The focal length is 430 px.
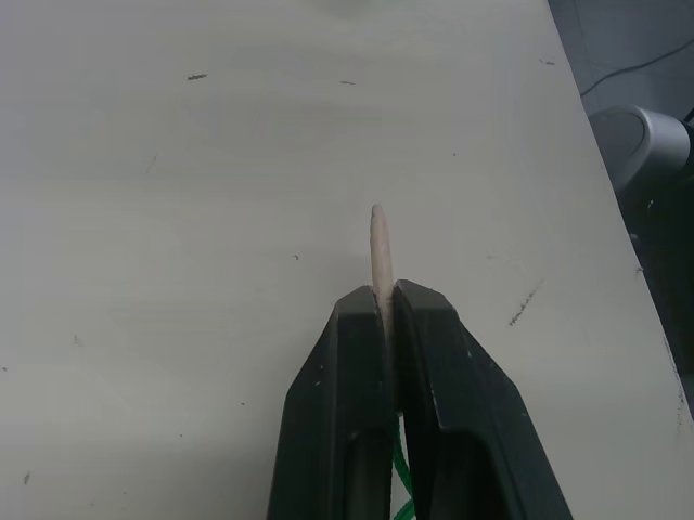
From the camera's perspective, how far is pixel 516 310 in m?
0.130

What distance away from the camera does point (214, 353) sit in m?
0.115

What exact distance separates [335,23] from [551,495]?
20.4 cm

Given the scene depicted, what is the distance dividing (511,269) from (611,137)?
30.5 centimetres

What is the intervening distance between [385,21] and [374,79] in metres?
0.045

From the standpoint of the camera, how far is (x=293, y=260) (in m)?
0.130

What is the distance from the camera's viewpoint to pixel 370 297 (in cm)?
8.3

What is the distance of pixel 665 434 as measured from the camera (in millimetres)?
113

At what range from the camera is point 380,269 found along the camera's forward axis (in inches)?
4.26

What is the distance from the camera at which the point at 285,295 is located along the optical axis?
12.5cm

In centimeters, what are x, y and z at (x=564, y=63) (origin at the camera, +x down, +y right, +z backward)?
(-9.3, 10.3, -20.1)

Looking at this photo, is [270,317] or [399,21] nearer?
[270,317]

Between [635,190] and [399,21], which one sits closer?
[399,21]

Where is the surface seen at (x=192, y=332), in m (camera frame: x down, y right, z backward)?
(0.020, -0.043, -0.118)

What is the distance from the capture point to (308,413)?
0.063 meters

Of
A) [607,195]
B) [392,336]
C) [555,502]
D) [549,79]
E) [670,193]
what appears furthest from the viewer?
[670,193]

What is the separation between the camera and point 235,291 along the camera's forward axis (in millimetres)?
125

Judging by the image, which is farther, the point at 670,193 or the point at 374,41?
the point at 670,193

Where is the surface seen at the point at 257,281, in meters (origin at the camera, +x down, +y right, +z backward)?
(0.007, -0.027, -0.127)

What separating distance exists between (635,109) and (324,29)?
0.990ft

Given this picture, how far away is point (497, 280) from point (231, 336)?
0.082 m

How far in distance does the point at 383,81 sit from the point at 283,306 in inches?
4.33

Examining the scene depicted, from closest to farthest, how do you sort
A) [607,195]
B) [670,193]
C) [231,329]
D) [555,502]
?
1. [555,502]
2. [231,329]
3. [607,195]
4. [670,193]
